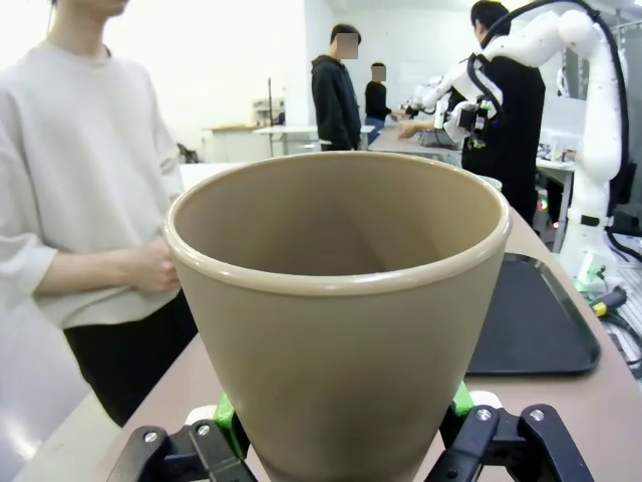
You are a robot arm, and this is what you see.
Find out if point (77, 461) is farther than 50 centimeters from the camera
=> yes
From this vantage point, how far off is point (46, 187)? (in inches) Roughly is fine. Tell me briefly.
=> In this image, the depth of point (46, 187) is roughly 18 inches.
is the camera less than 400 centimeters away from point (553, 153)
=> yes
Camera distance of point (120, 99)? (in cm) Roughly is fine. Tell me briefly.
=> The depth of point (120, 99) is 55 centimeters.
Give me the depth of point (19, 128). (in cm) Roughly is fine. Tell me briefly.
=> The range from the camera to point (19, 128) is 39 centimeters.
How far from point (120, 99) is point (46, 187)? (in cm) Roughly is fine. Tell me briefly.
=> Measured in 3D, the distance from point (46, 187) to point (120, 99) is 21 centimeters.
